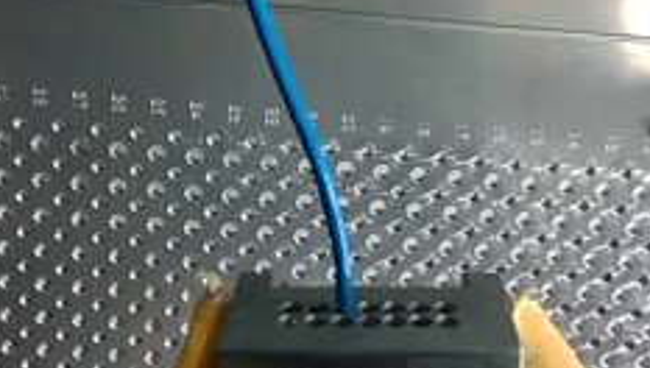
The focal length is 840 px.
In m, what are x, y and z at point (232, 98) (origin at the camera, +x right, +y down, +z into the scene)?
(-0.048, -0.044, 0.439)

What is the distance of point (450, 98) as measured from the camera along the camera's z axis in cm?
43.5

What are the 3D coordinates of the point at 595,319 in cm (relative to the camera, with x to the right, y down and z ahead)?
(15.3, 7.6, 46.7)

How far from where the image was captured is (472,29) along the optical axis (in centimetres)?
42.6

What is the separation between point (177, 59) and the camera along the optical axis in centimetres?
43.5

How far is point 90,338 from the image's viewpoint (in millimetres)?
479

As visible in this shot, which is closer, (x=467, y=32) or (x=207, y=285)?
(x=467, y=32)

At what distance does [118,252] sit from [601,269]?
267 millimetres

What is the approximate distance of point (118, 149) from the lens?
450 millimetres

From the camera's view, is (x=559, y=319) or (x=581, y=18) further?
(x=559, y=319)

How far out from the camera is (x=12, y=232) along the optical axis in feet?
1.52

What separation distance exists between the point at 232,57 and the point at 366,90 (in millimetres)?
71

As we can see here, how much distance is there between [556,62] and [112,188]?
0.24 metres

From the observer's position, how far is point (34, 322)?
18.80 inches

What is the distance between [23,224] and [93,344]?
7.8 cm

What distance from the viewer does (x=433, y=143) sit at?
1.452 ft

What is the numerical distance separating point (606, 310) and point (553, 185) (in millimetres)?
82

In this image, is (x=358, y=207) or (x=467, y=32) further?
(x=358, y=207)

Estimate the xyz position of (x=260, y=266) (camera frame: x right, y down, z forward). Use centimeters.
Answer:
(-3.5, 4.6, 46.4)

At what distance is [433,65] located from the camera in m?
0.43

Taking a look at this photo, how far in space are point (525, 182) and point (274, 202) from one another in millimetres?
136
